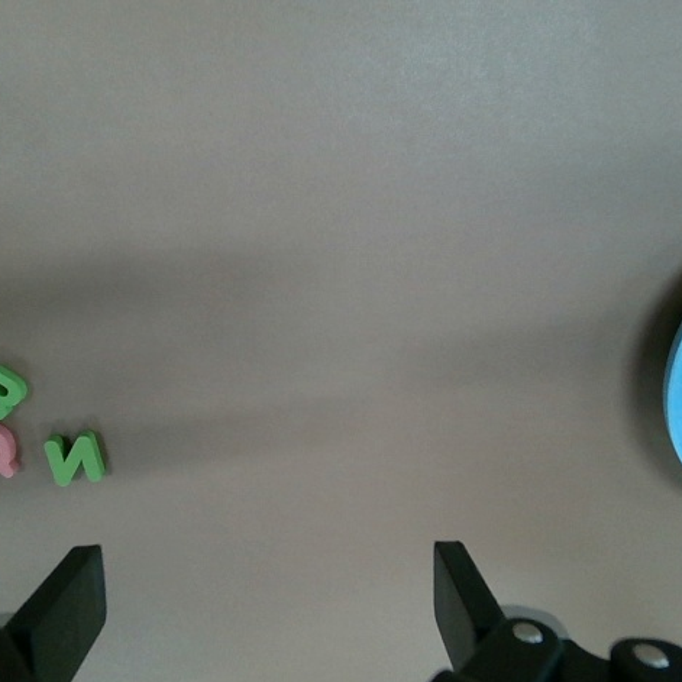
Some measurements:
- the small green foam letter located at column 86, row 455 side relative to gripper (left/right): left
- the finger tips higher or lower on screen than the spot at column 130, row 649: higher
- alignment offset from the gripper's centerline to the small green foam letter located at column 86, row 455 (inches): left by 4.8 and down by 1.0
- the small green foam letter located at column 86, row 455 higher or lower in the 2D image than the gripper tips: higher
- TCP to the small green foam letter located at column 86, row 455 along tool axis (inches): 6.9
